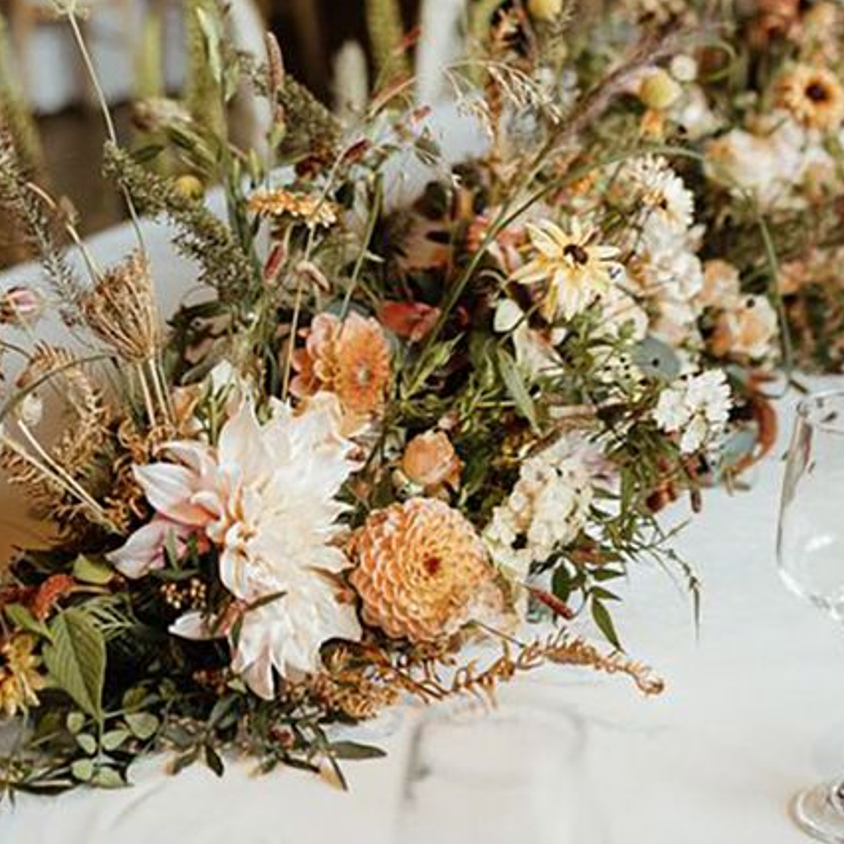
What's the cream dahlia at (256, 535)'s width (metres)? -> 0.13
